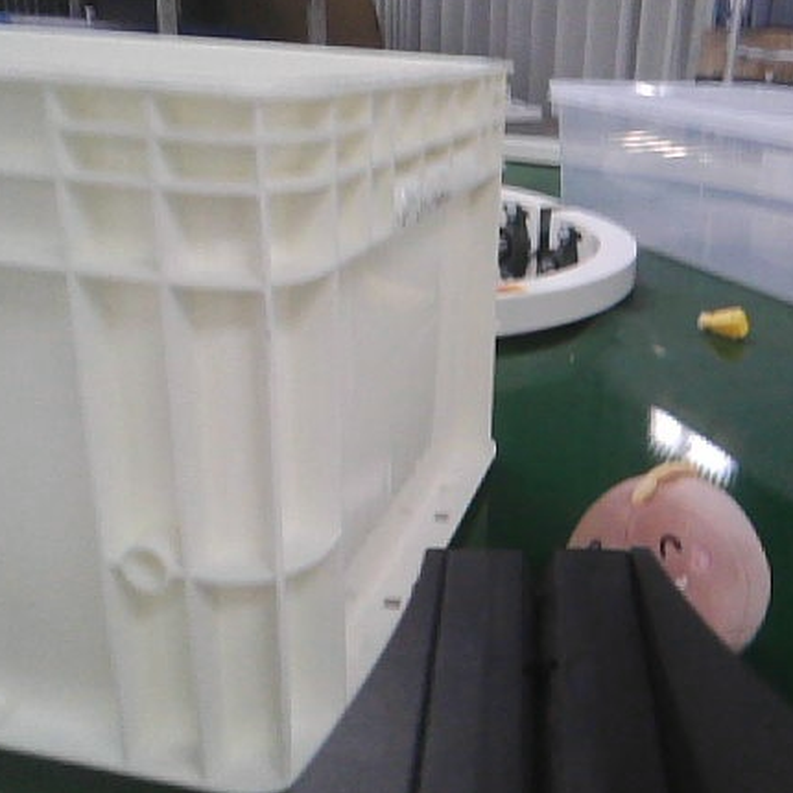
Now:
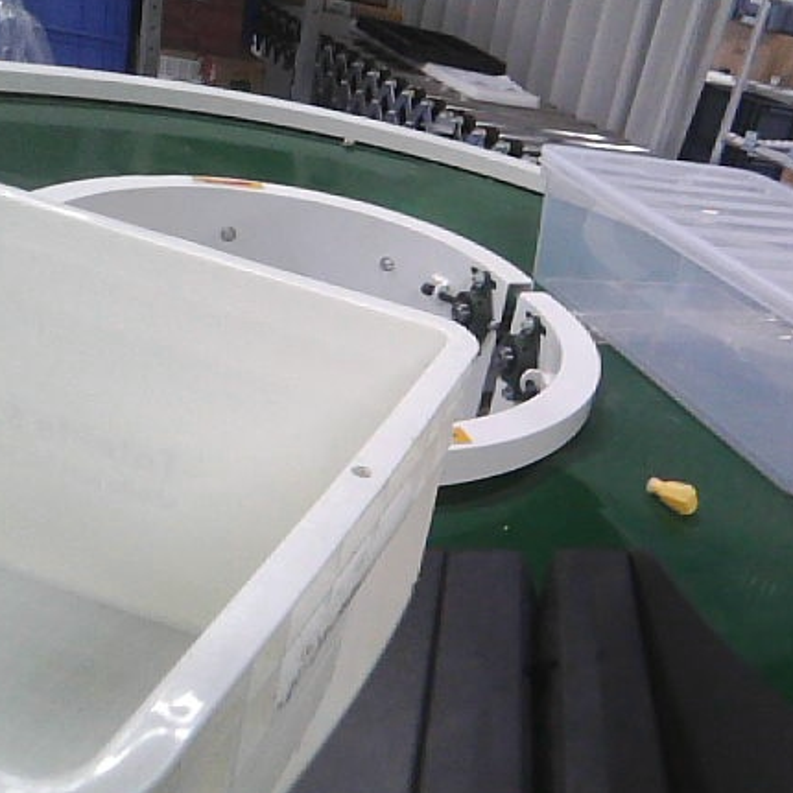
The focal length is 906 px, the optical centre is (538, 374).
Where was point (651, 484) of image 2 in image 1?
[701, 319]
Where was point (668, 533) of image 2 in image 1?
[725, 356]
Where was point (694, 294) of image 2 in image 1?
[712, 167]
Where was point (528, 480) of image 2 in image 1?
[584, 332]
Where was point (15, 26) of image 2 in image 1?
hidden
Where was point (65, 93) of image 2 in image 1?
hidden
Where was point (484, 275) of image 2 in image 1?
[515, 208]
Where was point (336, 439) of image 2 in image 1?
hidden
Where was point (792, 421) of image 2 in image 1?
out of view
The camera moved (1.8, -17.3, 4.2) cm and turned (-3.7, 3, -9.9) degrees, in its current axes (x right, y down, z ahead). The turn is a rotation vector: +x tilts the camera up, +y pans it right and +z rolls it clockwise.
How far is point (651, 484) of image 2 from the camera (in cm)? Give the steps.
In image 1: (701, 319)
Lens distortion: small
Corrected for the turn = (701, 319) rotated by (3.7, -3, 9.9) degrees = (665, 286)
Disparity in y = 286 - 484 = -198 px
Pixels from centre = 286 - 374 = -88 px
Depth = (focal length * move down - pixels from centre * move ahead) / disparity = (906 * (-17.3) - (-88) * 4.2) / (-198) = (-15673.8 - (-369.6)) / (-198) = -15304.2 / (-198) = 77.3 cm
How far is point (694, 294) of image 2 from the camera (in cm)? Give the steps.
In image 1: (712, 167)
Lens distortion: small
Corrected for the turn = (712, 167) rotated by (3.7, -3, 9.9) degrees = (704, 136)
Disparity in y = 136 - 294 = -158 px
Pixels from centre = 136 - 374 = -238 px
Depth = (focal length * move down - pixels from centre * move ahead) / disparity = (906 * (-17.3) - (-238) * 4.2) / (-158) = (-15673.8 - (-999.6)) / (-158) = -14674.2 / (-158) = 92.9 cm
